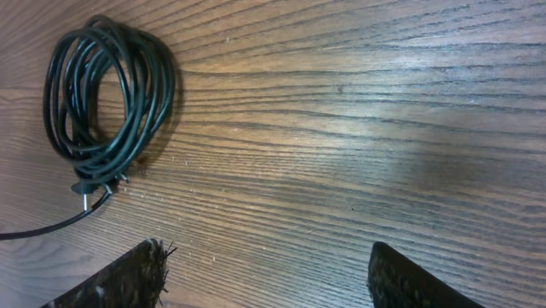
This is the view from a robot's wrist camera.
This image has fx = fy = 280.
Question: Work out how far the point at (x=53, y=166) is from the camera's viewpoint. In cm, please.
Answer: Approximately 27.7 centimeters.

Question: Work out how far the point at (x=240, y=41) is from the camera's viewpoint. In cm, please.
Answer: Approximately 17.1 centimeters.

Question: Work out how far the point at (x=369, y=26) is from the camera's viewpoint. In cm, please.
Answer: Approximately 13.8 centimeters.

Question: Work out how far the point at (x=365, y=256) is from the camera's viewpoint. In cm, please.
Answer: Approximately 15.0 centimeters.

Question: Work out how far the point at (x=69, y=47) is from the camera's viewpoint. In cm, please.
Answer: Approximately 22.7 centimeters.

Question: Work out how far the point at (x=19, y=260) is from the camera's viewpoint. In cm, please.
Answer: Approximately 32.9 centimeters.

